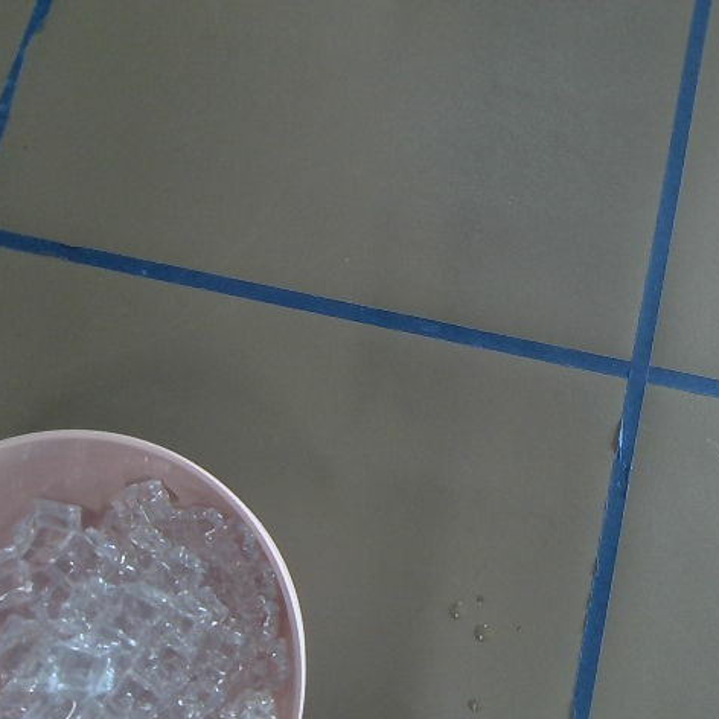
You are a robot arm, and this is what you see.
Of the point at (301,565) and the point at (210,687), the point at (301,565) is lower.
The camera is 0.39 metres above the work surface.
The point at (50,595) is 0.04 metres above the work surface.
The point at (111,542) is 0.04 metres above the work surface.
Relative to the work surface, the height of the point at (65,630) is 0.05 metres.
